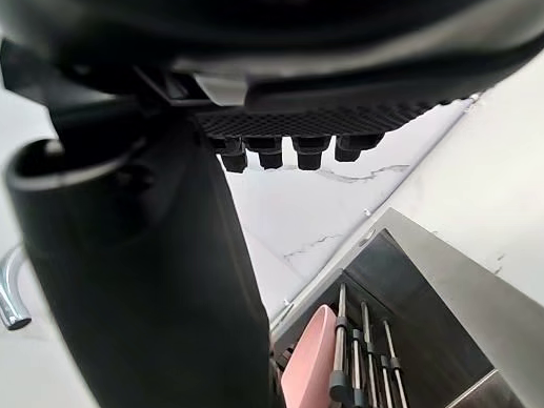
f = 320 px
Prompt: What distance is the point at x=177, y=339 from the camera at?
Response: 57 mm

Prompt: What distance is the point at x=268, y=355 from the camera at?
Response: 78 mm

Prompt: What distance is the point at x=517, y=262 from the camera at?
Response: 156 mm

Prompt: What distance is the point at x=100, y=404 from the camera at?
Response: 61 mm

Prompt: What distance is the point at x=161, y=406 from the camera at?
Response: 61 mm

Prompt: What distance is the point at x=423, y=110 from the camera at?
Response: 69 mm

